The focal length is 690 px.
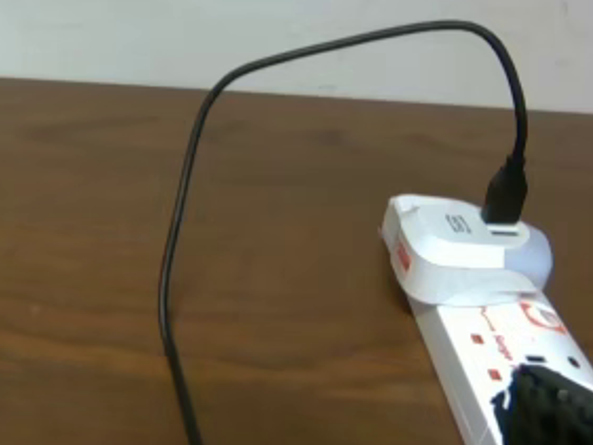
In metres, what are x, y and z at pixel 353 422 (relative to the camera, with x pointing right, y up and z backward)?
(0.023, -0.088, -0.318)

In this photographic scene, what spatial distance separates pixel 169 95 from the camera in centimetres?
58.0

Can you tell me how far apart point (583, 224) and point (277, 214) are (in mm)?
203

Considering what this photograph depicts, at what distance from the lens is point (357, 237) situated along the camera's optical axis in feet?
1.452

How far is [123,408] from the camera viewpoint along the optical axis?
0.301 meters

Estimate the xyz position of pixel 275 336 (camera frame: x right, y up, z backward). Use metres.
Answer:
(-0.012, -0.058, -0.356)

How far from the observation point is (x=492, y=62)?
63.1 cm

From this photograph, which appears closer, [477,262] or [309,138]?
[477,262]

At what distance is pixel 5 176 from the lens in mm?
442

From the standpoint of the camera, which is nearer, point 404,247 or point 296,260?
point 404,247

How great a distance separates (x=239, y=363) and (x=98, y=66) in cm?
34.8

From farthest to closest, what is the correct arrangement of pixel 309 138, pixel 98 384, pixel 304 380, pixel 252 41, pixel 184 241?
1. pixel 252 41
2. pixel 309 138
3. pixel 184 241
4. pixel 304 380
5. pixel 98 384

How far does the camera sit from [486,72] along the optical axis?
2.083 feet

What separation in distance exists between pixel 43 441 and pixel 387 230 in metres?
0.223

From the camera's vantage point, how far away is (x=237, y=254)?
0.409m

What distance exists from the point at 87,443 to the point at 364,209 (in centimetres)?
25.1

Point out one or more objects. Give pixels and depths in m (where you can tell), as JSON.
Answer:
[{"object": "cable", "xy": [163, 302]}, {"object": "socket", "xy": [477, 353], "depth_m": 0.337}]

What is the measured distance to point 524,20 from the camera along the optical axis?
0.610 m
